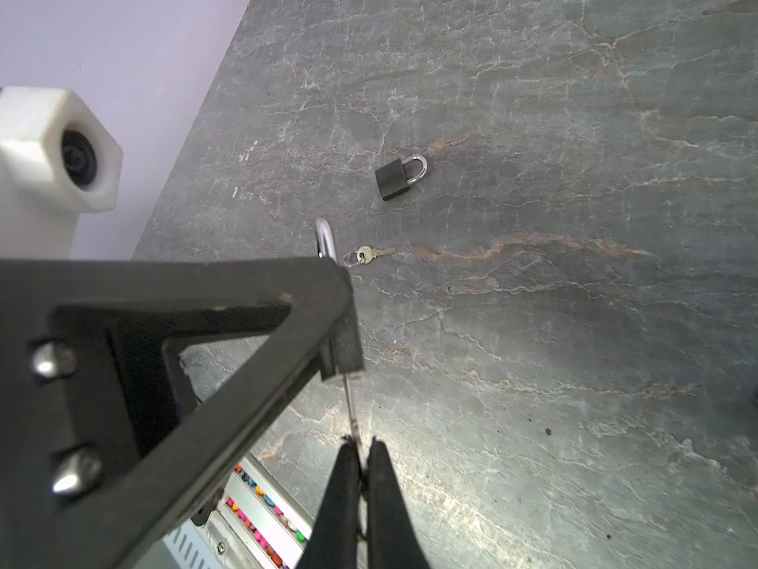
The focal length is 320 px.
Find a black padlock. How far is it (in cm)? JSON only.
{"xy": [395, 184], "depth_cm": 31.4}
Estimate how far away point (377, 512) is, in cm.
6.7
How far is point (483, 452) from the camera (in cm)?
24.2
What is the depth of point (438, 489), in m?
0.249
